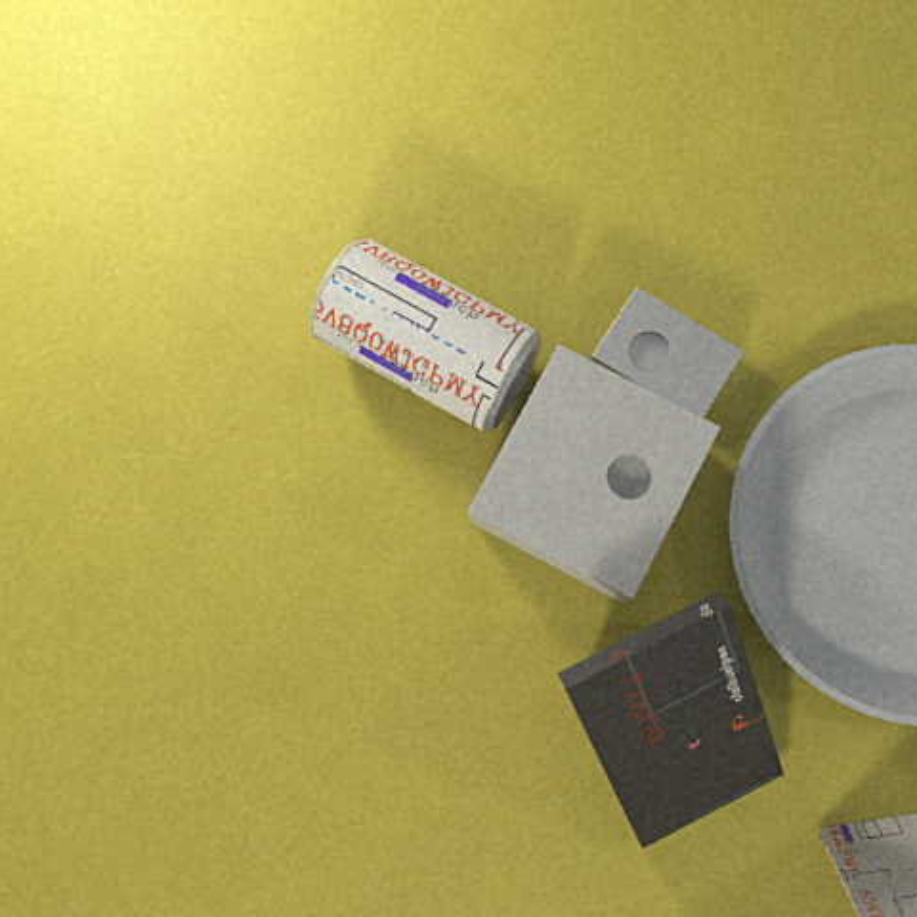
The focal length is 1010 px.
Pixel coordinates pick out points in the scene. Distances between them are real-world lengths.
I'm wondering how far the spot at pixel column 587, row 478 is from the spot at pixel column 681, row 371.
4.1 inches
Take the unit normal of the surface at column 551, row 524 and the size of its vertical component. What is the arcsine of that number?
90°
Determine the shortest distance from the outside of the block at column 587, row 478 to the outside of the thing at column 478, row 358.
0.5 inches
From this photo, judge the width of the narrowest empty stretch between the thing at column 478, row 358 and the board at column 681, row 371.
1.3 inches
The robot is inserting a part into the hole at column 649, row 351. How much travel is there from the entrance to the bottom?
0.2 inches
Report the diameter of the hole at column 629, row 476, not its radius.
1.0 inches
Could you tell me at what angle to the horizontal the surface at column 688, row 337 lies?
0°
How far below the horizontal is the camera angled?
80°
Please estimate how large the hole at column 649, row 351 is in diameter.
1.0 inches
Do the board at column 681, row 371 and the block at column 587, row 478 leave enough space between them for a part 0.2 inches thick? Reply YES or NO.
YES
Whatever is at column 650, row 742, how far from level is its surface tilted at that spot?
42°
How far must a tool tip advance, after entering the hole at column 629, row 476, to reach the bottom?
0.3 inches
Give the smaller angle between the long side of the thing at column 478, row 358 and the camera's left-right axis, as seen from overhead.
30°
